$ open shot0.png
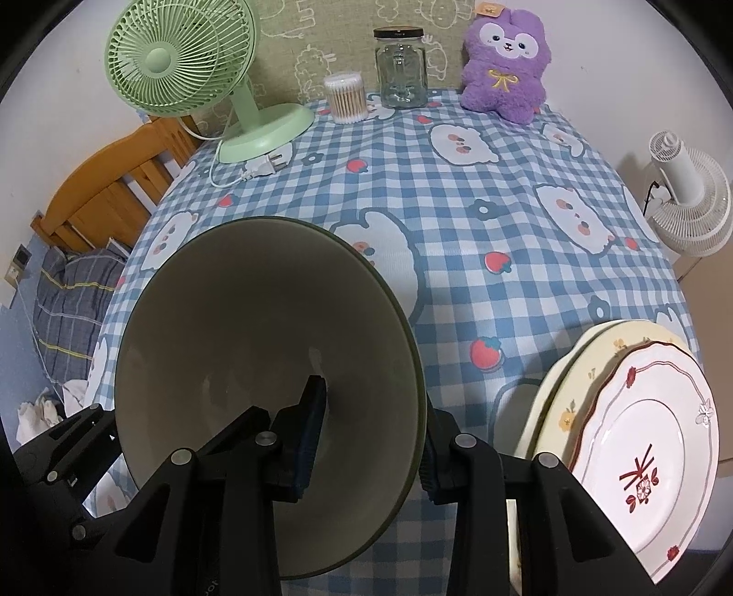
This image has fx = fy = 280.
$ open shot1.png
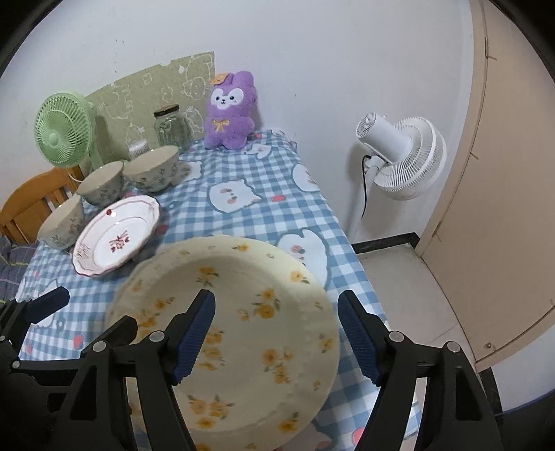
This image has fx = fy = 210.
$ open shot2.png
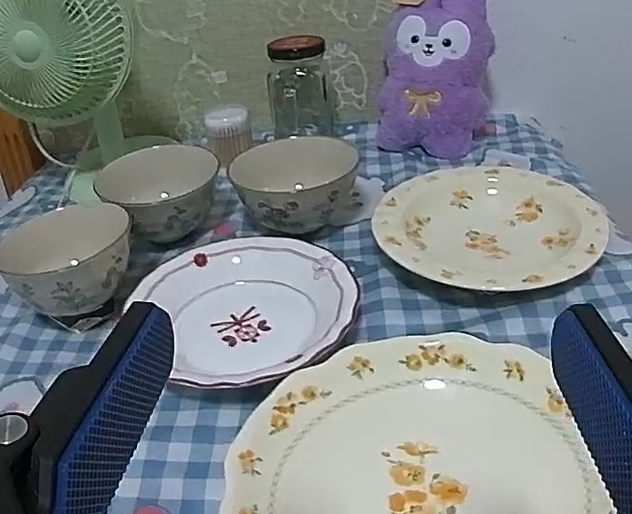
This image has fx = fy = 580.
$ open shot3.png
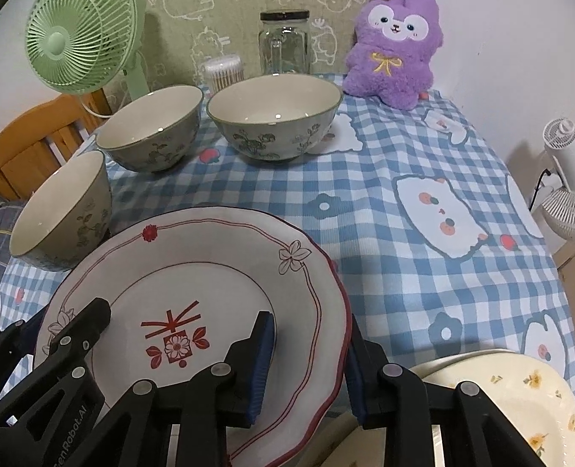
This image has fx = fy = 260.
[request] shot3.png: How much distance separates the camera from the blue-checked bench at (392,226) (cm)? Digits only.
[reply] 20.0
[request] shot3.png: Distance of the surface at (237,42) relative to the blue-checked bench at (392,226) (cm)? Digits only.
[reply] 42.5
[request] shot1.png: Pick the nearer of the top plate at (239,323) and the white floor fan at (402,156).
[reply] top plate
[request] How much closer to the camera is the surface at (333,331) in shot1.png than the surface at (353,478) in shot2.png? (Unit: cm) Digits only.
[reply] 16.0
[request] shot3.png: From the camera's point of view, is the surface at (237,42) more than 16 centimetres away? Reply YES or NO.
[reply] YES
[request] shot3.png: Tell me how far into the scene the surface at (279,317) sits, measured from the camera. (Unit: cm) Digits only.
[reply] 12.7
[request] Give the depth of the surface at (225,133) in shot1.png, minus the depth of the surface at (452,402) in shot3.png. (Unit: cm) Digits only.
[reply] 41.6
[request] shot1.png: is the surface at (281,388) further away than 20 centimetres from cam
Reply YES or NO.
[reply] NO
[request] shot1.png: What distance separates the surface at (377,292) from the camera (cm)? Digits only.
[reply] 100.1
